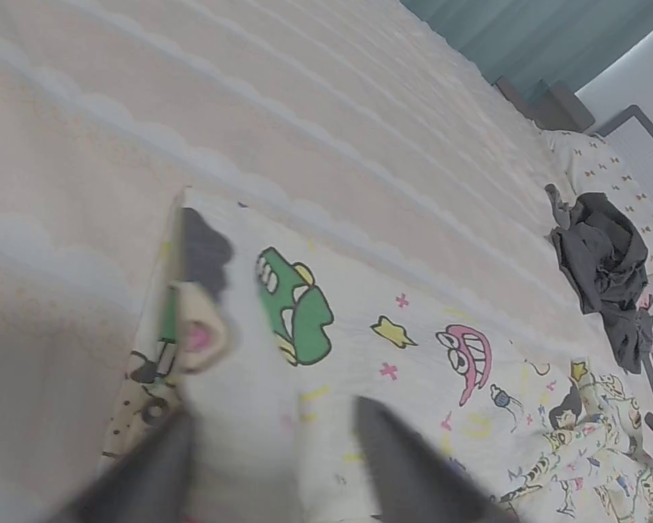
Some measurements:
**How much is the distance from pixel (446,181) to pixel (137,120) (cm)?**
28.5

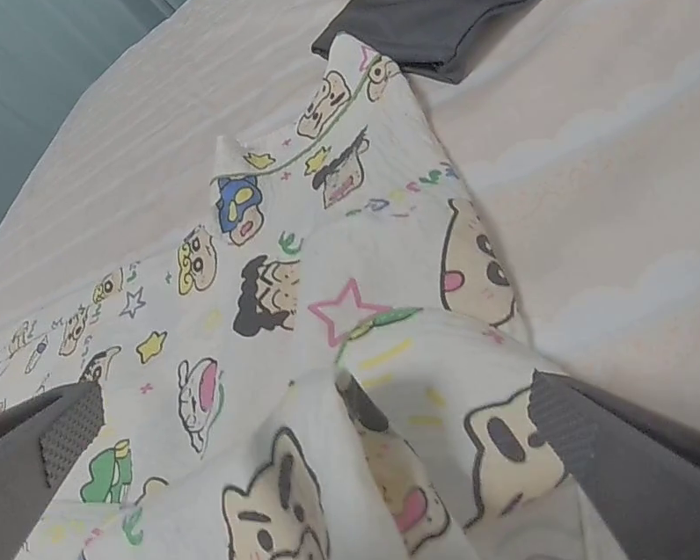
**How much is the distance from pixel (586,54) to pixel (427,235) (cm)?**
12.8

